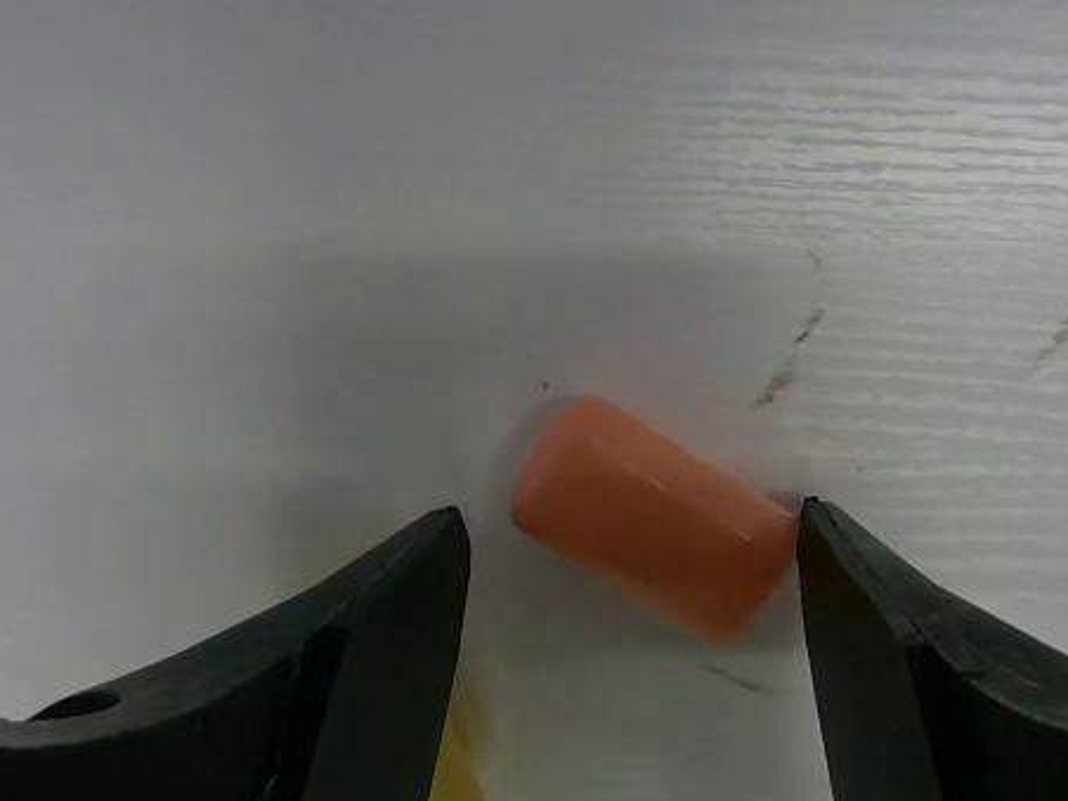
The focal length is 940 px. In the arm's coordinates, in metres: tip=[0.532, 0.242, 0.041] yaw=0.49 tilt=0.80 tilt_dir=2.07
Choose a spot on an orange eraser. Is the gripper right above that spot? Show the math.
Orange eraser: pixel (650, 516)
Spot straight below the gripper: (631, 524)
Offset right in the image ≈ 0.004 m
Offset up in the image ≈ 0.003 m
Image right, in the arm's axes = (cos(yaw), sin(yaw)) = (cos(0.49), sin(0.49)) = (0.882, 0.471)
Image up, in the arm's axes = (-sin(yaw), cos(yaw)) = (-0.471, 0.882)
Move = offset right × image right + offset up × image up = 0.004 × (0.882, 0.471) + 0.003 × (-0.471, 0.882) = (0.002, 0.005) m
New position = tip + move = (0.532, 0.242) + (0.002, 0.005) = (0.534, 0.247) m
Length of the move = √(0.002² + 0.005²) = 0.005 m
Lined up (within 0.02 m)? 0.005 < 0.02, so yes
